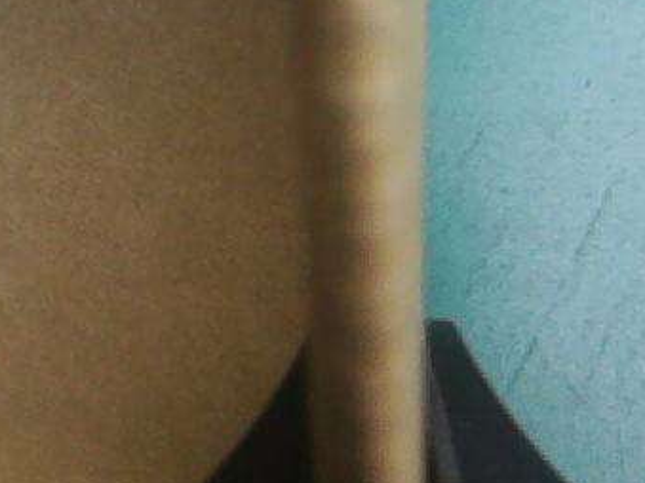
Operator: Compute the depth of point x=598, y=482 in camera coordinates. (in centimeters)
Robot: 28.1 cm.
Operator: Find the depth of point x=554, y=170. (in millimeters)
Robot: 305 mm.
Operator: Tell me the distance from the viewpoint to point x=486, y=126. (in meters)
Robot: 0.312 m.
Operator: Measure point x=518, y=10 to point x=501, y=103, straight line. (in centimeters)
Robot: 3.5 cm.
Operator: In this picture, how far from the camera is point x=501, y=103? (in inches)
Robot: 12.3 in.
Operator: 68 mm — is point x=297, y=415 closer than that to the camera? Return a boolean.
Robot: False
